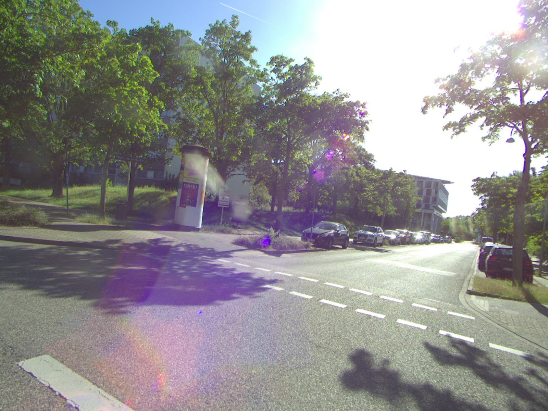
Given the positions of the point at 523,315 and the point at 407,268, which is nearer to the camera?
the point at 523,315

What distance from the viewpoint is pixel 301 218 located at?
130ft

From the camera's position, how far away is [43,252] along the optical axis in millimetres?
8071

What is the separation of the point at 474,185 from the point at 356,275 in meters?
23.6

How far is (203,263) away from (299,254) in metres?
6.63

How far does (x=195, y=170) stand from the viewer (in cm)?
1686

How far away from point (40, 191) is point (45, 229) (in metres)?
25.5

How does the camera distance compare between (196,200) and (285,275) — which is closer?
(285,275)

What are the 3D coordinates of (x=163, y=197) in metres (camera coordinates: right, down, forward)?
(-8.71, -0.57, 26.81)

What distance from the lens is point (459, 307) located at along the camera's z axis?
7672 mm

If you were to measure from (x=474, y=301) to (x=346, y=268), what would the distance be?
429cm

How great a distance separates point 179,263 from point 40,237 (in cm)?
413

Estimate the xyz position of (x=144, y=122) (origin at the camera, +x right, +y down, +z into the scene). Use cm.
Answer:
(-535, -330, 1418)

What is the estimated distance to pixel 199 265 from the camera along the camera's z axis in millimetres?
8986

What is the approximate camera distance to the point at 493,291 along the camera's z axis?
32.0 ft

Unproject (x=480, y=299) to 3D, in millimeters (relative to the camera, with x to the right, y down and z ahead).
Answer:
(5616, 2476, 9022)

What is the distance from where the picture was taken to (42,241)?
29.9ft

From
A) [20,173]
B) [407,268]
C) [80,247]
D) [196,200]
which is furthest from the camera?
[20,173]

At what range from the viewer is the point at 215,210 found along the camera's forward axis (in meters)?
26.6

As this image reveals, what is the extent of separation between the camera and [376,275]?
36.9ft

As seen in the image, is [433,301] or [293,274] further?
[293,274]

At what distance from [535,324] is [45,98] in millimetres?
14889

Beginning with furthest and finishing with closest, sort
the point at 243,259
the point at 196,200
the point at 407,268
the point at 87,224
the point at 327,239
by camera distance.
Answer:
1. the point at 327,239
2. the point at 196,200
3. the point at 407,268
4. the point at 87,224
5. the point at 243,259
